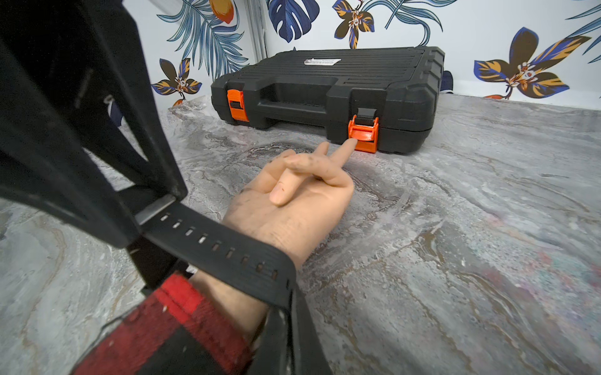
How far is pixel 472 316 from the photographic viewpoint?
13.9 cm

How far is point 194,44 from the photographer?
1.968 feet

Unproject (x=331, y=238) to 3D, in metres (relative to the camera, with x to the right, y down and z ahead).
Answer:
(0.037, 0.047, 0.194)

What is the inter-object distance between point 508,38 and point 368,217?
448 millimetres

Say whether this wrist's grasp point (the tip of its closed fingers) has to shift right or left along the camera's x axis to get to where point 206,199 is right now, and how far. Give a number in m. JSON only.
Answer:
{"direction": "left", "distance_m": 0.102}

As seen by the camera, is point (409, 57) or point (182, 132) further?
point (182, 132)

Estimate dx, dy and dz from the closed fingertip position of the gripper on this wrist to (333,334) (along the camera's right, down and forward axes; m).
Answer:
(0.027, 0.042, 0.043)

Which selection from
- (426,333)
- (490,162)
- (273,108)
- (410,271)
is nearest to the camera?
(426,333)

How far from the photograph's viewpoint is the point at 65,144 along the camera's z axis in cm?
6.1

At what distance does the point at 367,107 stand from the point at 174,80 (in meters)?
0.572

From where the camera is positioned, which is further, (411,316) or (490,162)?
(490,162)

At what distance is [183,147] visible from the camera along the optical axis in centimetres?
35.9

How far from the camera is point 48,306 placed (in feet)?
0.556

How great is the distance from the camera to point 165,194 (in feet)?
0.347

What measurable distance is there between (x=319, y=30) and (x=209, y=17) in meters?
0.312

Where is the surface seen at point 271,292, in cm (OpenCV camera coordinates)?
(-0.8, 4.2, 8.6)

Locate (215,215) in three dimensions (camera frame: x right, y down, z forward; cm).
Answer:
(-8.2, 3.3, 23.0)

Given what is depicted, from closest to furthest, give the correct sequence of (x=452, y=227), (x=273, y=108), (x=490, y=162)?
1. (x=452, y=227)
2. (x=490, y=162)
3. (x=273, y=108)

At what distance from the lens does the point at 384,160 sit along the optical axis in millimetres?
277

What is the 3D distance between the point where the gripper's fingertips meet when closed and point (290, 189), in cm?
7.3

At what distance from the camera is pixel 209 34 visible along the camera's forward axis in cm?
61.2

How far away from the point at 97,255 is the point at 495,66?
0.670 metres

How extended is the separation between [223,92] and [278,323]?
0.386 metres

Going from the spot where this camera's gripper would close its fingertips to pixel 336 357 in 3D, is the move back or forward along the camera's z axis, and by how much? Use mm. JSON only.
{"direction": "forward", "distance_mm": 34}

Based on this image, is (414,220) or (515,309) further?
(414,220)

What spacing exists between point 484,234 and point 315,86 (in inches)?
10.13

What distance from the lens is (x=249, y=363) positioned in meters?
0.083
